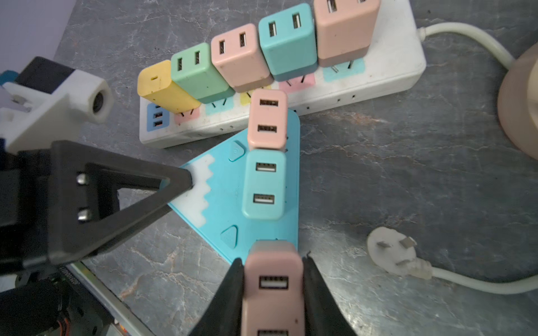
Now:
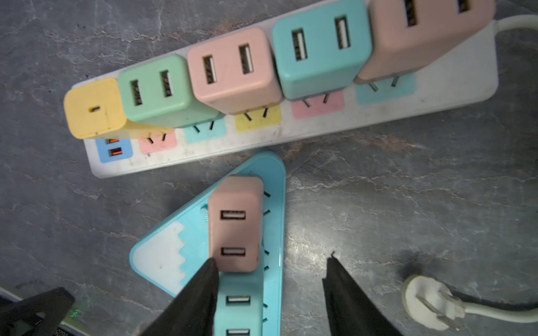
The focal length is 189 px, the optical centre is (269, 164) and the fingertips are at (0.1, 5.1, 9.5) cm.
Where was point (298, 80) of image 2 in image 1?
[272, 48]
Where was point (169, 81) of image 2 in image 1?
[199, 57]
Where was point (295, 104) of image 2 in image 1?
[281, 84]
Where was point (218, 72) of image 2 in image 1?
[227, 47]
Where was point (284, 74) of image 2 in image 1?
[264, 45]
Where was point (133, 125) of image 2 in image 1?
[174, 87]
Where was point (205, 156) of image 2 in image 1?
[217, 125]
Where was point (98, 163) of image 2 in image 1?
[145, 131]
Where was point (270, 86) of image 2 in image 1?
[257, 56]
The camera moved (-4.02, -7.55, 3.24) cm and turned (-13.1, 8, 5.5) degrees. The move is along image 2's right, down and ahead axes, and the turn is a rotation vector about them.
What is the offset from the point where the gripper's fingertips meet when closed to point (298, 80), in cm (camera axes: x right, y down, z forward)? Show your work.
Same point in image 1: (272, 48)
Lens distortion: small, but non-square pixels can throw off triangulation
Depth by eye ≈ 8.8 cm
Right of the camera ≈ 1.3 cm
Down from the camera ≈ -3.6 cm
Offset = (right, down, depth) - fingertips = (1.3, -3.6, 8.8) - (0.1, 5.1, 9.5) = (1.2, -8.7, -0.7) cm
Is that point where the fingertips would close? no
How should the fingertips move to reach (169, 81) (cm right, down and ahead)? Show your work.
Same point in image 1: (199, 57)
Lens distortion: small, but non-square pixels can throw off triangulation
Depth by eye ≈ 9.8 cm
Right of the camera ≈ -5.2 cm
Down from the camera ≈ -4.0 cm
Offset = (right, down, depth) - fingertips = (-5.2, -4.0, 9.8) - (0.1, 5.1, 9.5) = (-5.3, -9.1, 0.3) cm
Is that point where the fingertips would close? no
